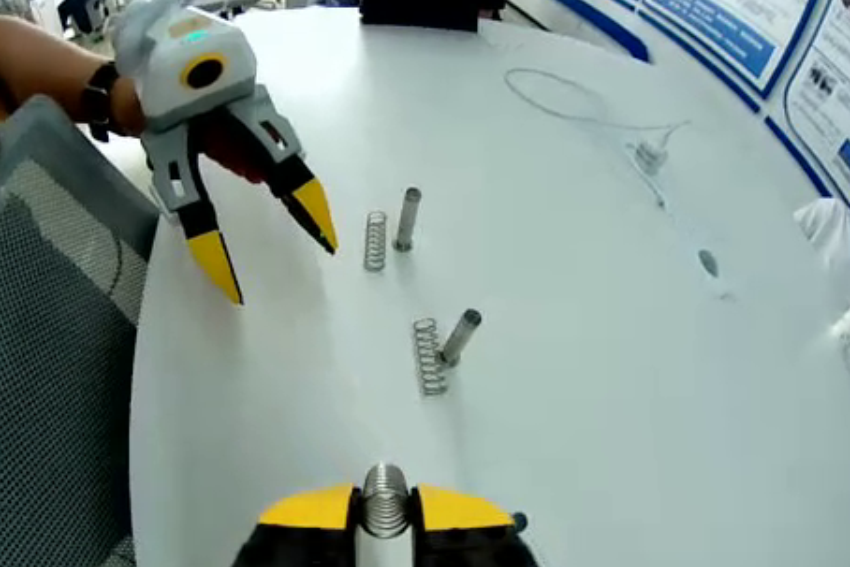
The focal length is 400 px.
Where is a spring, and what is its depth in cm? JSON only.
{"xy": [431, 380], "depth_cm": 25.7}
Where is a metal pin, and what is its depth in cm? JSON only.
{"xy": [403, 242], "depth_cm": 30.6}
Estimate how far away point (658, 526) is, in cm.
20.9
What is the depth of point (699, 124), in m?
0.620
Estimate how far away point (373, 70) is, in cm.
48.1
